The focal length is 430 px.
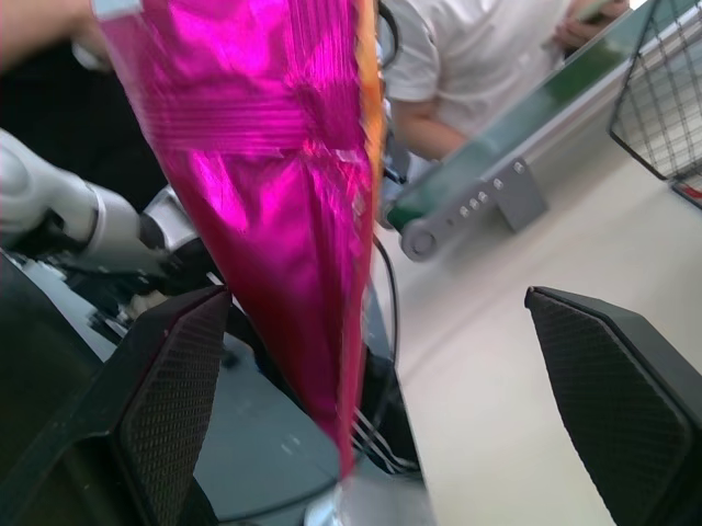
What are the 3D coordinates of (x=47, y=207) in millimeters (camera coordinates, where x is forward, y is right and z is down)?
(263, -183, -34)

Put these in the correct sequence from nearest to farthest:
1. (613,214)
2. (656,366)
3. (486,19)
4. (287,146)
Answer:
(656,366) → (287,146) → (613,214) → (486,19)

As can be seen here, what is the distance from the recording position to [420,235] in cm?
40.9

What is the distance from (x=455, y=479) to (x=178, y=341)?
26.1 cm

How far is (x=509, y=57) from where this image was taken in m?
0.789

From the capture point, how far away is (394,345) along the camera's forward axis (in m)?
0.419

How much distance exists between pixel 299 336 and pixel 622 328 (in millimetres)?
62

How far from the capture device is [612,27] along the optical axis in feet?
1.430

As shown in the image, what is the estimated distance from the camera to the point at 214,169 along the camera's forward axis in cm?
9.7

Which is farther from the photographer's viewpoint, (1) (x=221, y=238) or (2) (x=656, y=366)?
(1) (x=221, y=238)

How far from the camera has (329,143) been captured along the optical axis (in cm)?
9.3

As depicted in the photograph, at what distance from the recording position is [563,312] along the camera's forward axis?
88 mm

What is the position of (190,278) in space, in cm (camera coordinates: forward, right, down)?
(36.9, -13.3, 1.4)

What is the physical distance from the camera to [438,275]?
0.457 m

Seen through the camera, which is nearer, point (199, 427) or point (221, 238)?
point (199, 427)

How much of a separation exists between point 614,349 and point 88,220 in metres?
0.312

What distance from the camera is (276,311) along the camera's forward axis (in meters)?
0.098

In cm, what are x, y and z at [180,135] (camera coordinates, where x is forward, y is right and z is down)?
(9.8, -3.8, -2.9)

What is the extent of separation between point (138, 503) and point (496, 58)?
0.883 m

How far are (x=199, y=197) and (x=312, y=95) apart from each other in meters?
0.039

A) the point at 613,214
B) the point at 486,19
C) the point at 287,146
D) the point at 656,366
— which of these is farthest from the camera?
the point at 486,19

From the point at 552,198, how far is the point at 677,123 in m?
0.117

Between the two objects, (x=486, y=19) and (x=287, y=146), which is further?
(x=486, y=19)
